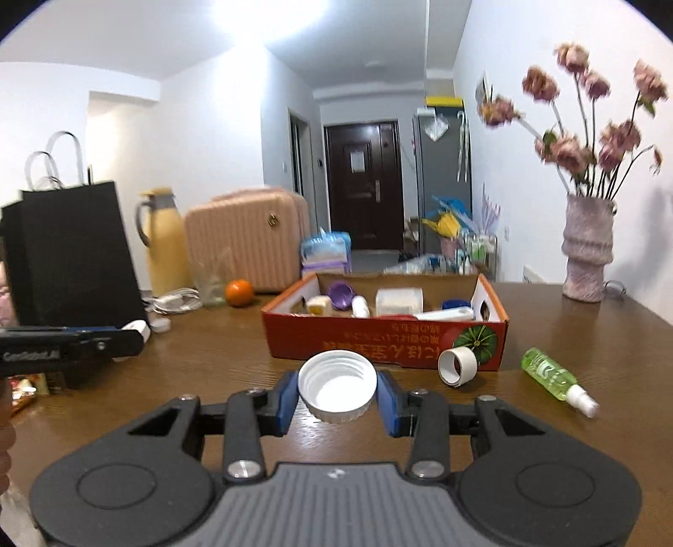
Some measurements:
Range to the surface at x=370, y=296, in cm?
60.6 cm.
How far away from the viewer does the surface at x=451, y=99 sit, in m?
I'd say 2.622 m.
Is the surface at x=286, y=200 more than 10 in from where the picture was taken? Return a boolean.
true
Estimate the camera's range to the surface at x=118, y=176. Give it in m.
3.090 m from the camera.
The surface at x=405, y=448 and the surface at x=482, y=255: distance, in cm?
They're about 199.0 cm apart.
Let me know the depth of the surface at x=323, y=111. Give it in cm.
It's 439.3 cm away.
